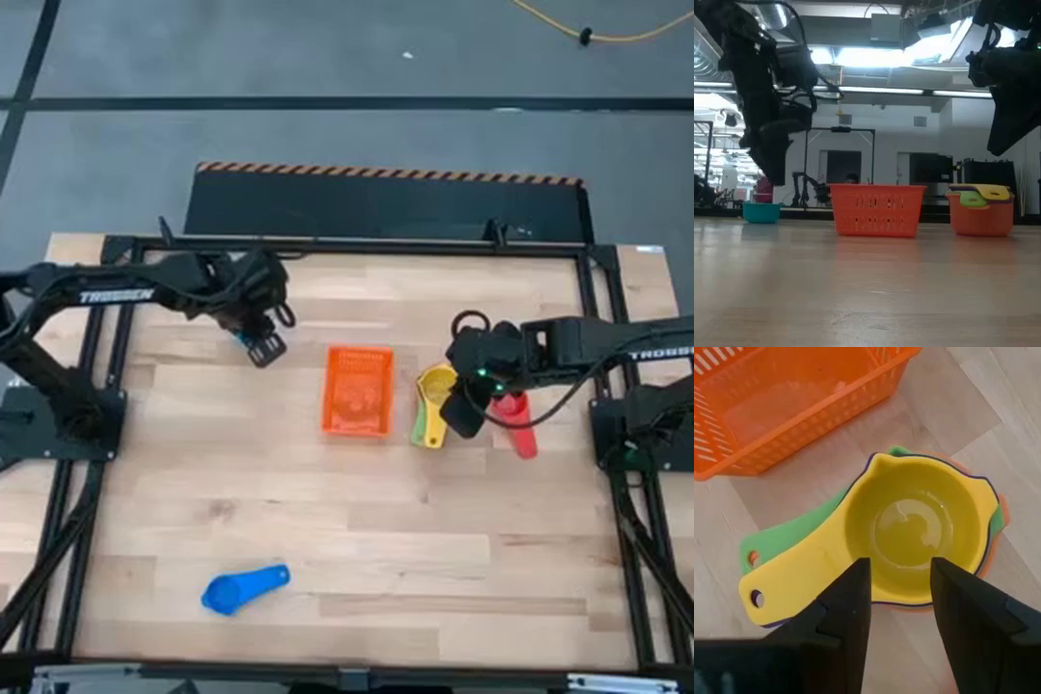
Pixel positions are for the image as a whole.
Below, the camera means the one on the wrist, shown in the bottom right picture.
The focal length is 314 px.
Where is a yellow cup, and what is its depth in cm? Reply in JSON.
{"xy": [914, 530], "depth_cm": 18.8}
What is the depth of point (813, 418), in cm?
18.8
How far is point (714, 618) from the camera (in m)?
0.220
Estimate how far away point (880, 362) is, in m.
0.228
